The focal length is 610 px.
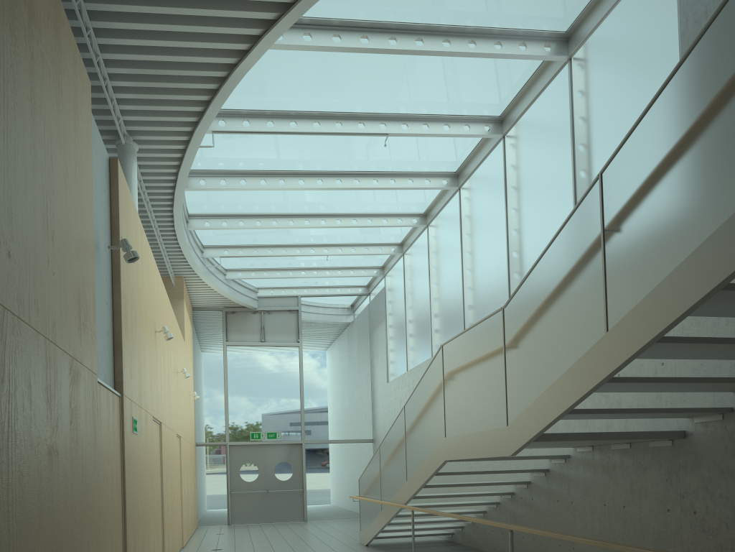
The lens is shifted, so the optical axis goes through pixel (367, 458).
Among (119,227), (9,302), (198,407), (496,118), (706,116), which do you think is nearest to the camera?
(9,302)

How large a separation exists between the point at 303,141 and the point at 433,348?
4461 millimetres

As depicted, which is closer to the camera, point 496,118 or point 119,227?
point 119,227

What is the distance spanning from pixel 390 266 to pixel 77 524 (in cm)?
1227

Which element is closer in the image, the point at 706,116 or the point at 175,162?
the point at 706,116

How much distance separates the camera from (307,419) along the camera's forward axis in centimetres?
1640

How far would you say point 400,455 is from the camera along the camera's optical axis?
8363mm

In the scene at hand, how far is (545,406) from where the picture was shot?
444 cm

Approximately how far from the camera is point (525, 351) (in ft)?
15.6

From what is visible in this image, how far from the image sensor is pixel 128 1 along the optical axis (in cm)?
504

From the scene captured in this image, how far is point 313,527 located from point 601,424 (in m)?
9.07

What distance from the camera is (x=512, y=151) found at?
8.30 meters

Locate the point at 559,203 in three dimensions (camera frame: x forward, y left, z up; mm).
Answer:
(7158, -2254, 2989)

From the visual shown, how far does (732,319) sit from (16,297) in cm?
482

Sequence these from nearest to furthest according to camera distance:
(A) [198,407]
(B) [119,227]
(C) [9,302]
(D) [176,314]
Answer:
(C) [9,302] → (B) [119,227] → (D) [176,314] → (A) [198,407]

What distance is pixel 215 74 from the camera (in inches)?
240

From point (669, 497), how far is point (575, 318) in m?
2.29

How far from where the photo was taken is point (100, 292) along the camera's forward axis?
4783mm

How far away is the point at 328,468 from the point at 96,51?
11706 millimetres

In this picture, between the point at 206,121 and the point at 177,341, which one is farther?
the point at 177,341

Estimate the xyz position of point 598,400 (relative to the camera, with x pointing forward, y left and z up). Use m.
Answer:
(6.45, -2.44, 0.61)

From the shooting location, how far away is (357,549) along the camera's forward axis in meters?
10.2

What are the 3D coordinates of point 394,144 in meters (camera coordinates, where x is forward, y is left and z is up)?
(8.92, -0.39, 4.60)
